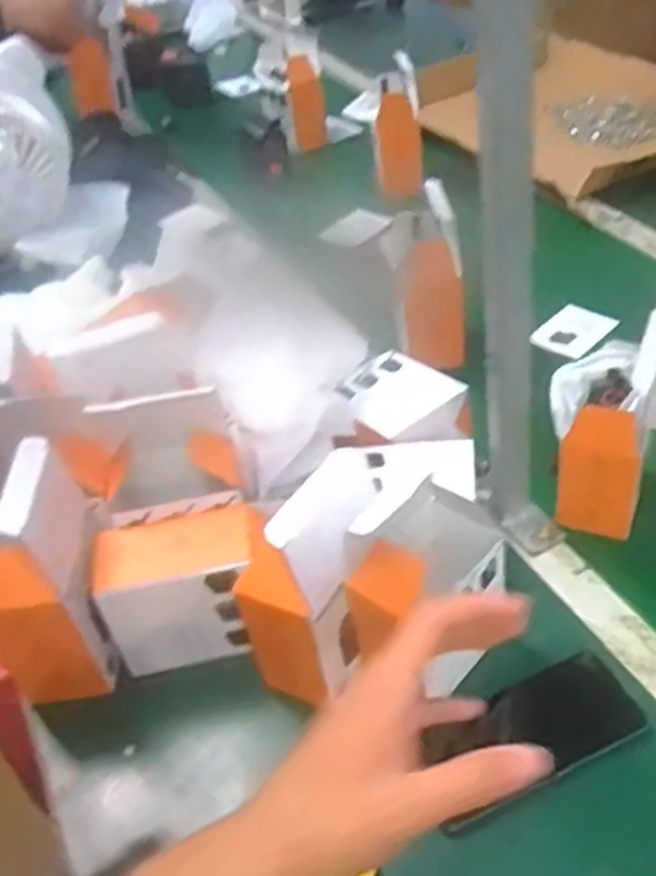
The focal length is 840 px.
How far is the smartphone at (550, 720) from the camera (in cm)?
58.9
